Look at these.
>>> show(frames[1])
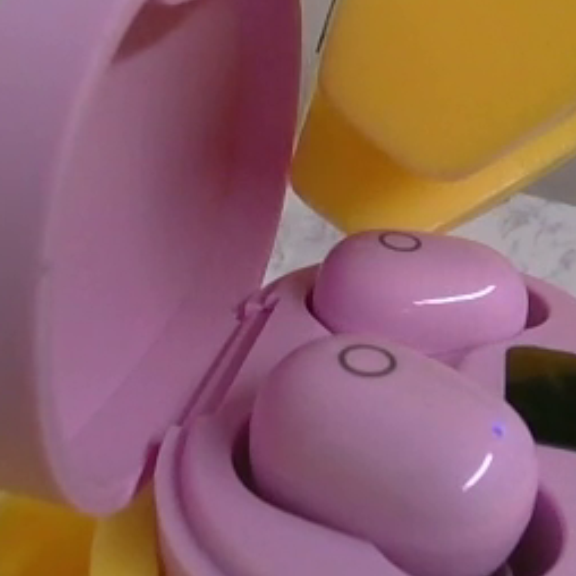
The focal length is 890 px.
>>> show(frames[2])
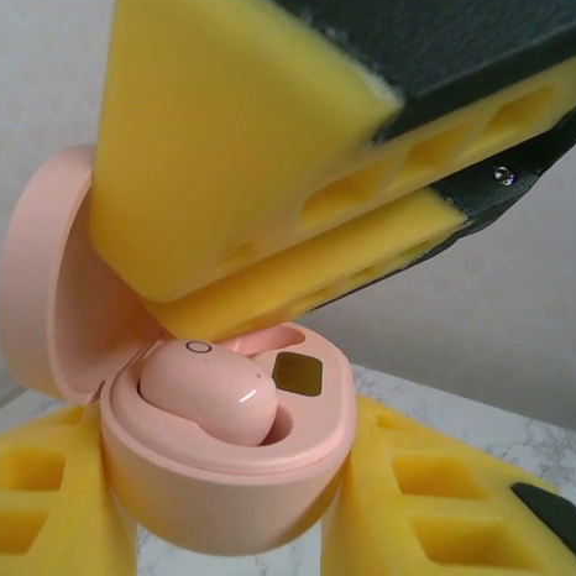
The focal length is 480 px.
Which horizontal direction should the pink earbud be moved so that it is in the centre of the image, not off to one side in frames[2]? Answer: right
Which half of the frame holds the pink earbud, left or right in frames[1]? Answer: right
